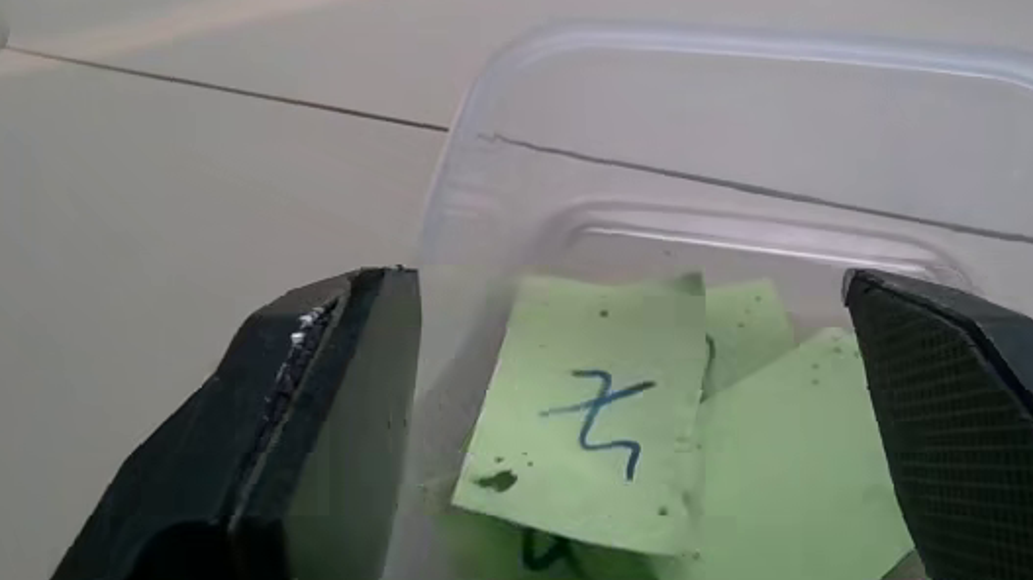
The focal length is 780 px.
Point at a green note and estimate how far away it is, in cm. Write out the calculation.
Position in the image: (581, 453)
Edges: (488, 390), (694, 417)
Span in pixels = sqrt((694 - 488)^2 + (417 - 390)^2) = 208 px
Actual span ≈ 4.3 cm
Depth = focal length * actual span / span in pixels = 780 * 4.3 / 208 = 16.1 cm
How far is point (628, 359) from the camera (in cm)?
16.9
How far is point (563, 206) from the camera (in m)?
0.23
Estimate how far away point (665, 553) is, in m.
0.14
